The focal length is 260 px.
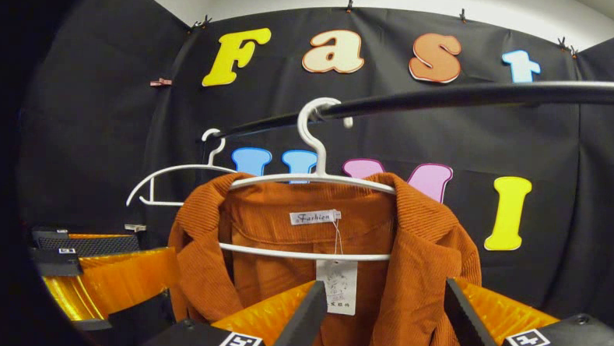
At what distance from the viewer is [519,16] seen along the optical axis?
0.815m

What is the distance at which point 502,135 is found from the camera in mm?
613

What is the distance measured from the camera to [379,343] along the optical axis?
21.5cm

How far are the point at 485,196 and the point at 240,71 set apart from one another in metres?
1.008

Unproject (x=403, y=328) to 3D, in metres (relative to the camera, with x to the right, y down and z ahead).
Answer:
(0.089, 0.196, 0.208)

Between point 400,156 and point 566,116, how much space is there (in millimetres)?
722

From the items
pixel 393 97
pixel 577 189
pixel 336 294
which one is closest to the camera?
pixel 393 97

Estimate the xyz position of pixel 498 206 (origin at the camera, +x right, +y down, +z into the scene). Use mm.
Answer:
(577, 123, 592)

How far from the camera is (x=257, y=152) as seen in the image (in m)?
0.826

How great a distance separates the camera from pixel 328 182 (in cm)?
27.6

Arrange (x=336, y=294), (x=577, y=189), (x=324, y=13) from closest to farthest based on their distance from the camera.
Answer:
(x=336, y=294) → (x=577, y=189) → (x=324, y=13)

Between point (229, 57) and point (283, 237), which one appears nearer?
point (283, 237)

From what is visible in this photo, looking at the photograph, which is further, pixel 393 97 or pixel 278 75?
pixel 278 75

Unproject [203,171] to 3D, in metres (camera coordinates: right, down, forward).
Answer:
(-0.411, -0.004, 0.913)

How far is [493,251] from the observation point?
0.585 meters

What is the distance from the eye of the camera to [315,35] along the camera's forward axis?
831 millimetres

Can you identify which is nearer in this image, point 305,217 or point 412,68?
point 305,217

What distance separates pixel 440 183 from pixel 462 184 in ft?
0.241

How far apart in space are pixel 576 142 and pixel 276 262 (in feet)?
3.517

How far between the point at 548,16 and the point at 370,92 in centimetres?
166.4

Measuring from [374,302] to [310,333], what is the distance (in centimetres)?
17.9

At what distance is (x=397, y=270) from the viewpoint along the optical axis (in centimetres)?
22.6

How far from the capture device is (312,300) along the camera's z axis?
0.403 feet
